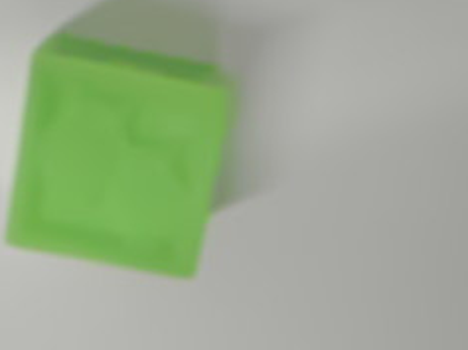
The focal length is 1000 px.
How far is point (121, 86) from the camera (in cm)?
26.3
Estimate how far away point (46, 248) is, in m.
0.276
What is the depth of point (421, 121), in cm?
31.8
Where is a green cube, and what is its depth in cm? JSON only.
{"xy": [125, 127], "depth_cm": 26.7}
